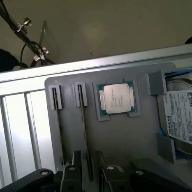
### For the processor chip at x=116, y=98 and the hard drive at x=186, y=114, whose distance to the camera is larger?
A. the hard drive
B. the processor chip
B.

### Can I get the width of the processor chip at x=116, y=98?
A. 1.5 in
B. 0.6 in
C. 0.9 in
A.

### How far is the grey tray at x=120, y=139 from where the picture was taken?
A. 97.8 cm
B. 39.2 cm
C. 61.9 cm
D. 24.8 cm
D.

